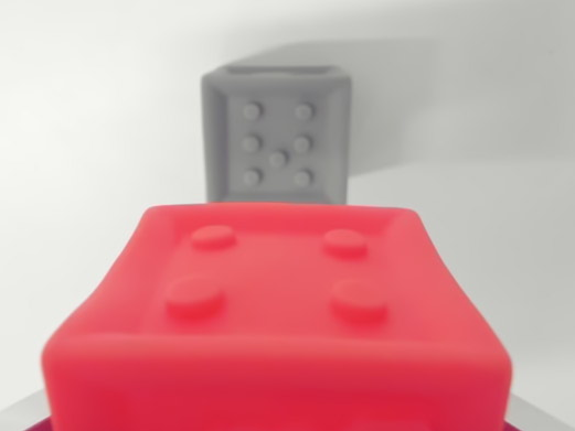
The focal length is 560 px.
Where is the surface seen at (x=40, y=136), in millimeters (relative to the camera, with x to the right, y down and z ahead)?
(-116, -37, 263)

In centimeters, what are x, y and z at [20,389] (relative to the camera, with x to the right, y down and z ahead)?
(-14.4, 9.4, 30.6)

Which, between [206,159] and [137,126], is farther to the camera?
[137,126]

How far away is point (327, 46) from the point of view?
24.8 centimetres

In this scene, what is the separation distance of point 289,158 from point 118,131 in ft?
0.312

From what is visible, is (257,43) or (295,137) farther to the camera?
(257,43)

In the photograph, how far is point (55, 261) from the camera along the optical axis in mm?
283

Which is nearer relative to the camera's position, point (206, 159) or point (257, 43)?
point (206, 159)

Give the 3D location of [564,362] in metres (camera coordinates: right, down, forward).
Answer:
(0.145, 0.077, 0.295)

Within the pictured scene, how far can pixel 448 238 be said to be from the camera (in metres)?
0.275

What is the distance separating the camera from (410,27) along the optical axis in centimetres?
24.5

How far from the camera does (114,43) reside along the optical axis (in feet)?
0.818

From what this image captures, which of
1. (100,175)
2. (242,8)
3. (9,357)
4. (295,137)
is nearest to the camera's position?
(295,137)

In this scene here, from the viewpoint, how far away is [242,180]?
216mm

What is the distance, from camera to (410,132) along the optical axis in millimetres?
259

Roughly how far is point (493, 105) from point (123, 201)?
18.0cm

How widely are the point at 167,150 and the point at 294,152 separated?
0.079 m

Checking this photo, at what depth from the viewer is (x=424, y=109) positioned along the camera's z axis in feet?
0.839

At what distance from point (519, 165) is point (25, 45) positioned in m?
0.232

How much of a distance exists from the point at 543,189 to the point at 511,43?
0.231 ft

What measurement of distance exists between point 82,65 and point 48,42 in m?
0.017

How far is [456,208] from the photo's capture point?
0.270m

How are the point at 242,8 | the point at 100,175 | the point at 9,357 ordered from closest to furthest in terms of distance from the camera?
the point at 242,8 < the point at 100,175 < the point at 9,357
